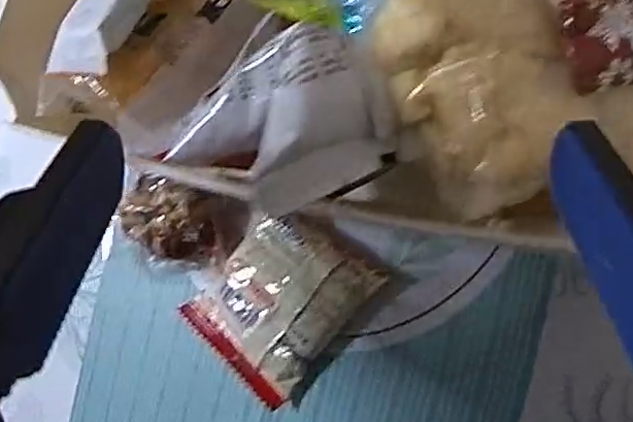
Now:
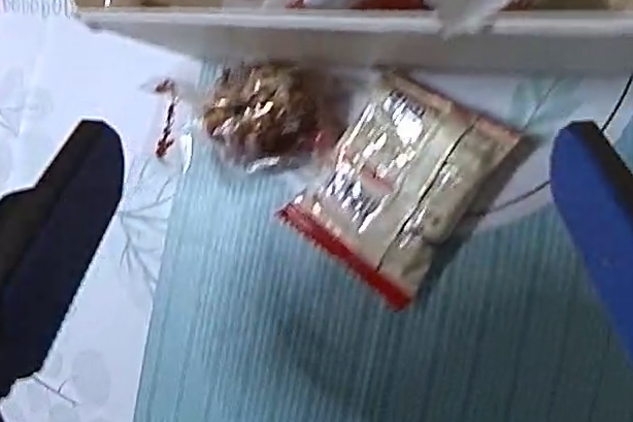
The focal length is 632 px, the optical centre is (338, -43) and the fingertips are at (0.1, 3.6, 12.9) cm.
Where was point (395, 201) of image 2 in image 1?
[274, 316]
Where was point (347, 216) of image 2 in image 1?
[235, 321]
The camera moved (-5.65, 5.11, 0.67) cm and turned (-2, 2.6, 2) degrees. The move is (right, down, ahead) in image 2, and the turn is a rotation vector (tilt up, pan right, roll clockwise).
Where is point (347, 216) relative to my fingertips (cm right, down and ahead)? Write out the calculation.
Match in image 1: (235, 321)
Lens distortion: too large to triangulate
Estimated depth ≈ 24.7 cm
Right of the camera ≈ 0.4 cm
Down from the camera ≈ 10.7 cm
From the fingertips = (right, down, depth) − fingertips = (0.4, 10.7, 24.7) − (0.1, 3.6, 12.9) = (0.3, 7.1, 11.8) cm
Between the fingers? no
